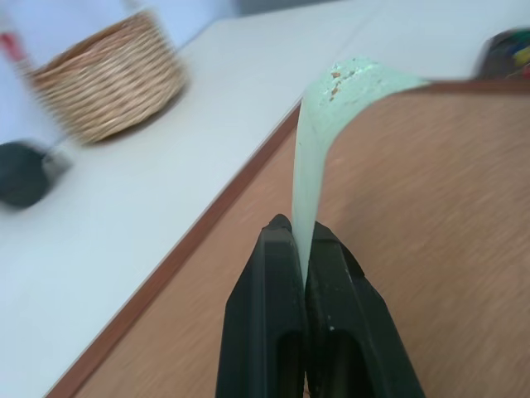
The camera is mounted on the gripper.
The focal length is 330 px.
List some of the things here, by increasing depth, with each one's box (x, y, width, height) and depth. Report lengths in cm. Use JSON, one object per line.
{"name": "black container", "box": [477, 28, 53, 52], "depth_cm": 28.2}
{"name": "black round object", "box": [0, 142, 50, 65], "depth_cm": 39.7}
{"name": "woven wicker basket", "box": [22, 11, 164, 132], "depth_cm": 42.4}

